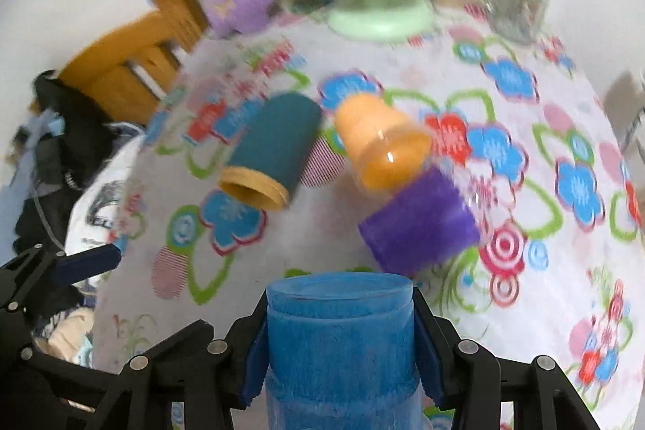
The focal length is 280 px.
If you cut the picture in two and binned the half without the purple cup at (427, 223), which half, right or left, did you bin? Left
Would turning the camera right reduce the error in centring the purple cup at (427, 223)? Yes
